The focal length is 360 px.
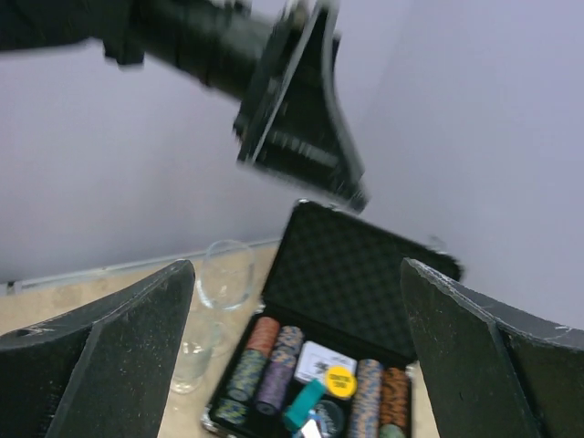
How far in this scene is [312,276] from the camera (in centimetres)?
62.4

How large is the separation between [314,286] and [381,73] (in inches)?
18.01

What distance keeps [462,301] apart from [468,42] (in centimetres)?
63.9

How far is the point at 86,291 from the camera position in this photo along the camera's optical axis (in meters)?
0.604

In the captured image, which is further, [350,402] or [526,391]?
[350,402]

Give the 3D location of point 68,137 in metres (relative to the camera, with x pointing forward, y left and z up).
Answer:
(0.518, 0.336, 0.127)

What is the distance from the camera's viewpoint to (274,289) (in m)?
0.637

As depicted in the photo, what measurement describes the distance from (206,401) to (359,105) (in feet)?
2.047

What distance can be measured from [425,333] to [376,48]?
0.692m

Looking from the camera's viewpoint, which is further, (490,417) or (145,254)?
(145,254)

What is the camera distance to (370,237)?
593 millimetres

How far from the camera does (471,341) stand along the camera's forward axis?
0.290 feet

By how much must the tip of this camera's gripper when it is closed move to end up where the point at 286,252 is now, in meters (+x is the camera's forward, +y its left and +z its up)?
(0.470, 0.020, -0.030)

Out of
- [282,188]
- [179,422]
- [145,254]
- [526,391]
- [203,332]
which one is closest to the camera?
[526,391]

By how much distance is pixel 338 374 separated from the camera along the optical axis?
0.576m

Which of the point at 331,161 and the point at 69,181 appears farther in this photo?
the point at 69,181

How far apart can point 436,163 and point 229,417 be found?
0.543 meters

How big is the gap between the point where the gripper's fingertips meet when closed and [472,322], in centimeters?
7.6

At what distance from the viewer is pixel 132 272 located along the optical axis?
0.662m

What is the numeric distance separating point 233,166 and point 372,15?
1.233 ft

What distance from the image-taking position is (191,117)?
593 mm

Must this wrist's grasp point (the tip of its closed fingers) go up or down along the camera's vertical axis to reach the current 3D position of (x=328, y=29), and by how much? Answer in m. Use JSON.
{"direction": "up", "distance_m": 0.120}

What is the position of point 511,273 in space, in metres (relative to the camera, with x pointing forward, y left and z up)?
(0.576, -0.344, -0.079)

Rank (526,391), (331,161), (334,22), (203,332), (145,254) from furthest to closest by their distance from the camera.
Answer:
1. (145,254)
2. (203,332)
3. (331,161)
4. (334,22)
5. (526,391)

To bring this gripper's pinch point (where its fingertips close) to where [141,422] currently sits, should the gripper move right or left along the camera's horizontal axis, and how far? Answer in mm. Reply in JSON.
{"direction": "left", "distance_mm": 44}

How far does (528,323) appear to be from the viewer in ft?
0.264

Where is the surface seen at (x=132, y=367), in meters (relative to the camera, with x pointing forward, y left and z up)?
(0.096, 0.045, -0.039)
